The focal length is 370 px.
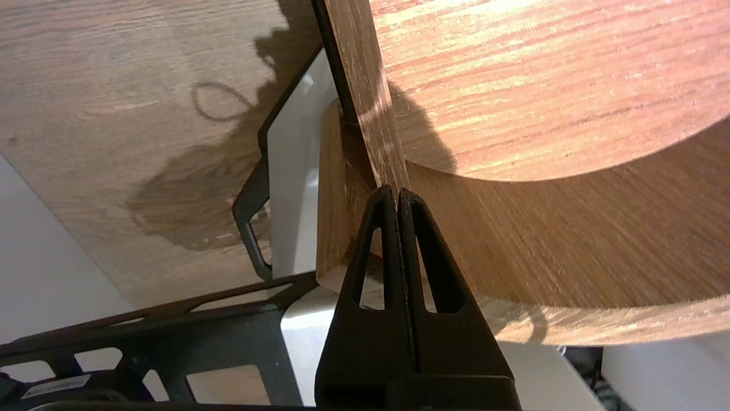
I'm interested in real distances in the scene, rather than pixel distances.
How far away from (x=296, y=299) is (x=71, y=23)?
614 mm

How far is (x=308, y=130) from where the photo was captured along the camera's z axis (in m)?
0.443

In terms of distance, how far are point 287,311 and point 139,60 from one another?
56.2 centimetres

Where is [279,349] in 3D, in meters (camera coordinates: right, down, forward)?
(-0.063, 0.105, 0.271)

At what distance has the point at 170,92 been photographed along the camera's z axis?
2.089 feet

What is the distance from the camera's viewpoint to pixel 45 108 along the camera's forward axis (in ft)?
2.080

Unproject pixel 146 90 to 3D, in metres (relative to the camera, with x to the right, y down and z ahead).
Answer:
(-0.375, -0.197, 0.632)

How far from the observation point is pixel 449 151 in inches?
8.00

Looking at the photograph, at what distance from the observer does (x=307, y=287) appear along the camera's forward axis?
28.7 cm

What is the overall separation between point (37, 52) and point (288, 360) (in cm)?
66.3

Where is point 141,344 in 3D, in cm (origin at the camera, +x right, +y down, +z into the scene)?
(-16.8, 10.4, 27.6)

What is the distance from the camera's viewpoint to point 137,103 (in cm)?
64.0

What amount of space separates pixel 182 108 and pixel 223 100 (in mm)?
75

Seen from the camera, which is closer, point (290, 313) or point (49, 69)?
point (290, 313)

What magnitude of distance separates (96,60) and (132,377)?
1.809ft

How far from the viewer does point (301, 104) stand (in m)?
0.429

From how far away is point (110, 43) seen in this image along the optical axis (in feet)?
1.937

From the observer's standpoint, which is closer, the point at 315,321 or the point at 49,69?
the point at 315,321

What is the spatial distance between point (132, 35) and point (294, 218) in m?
0.404

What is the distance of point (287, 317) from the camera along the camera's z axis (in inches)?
10.30
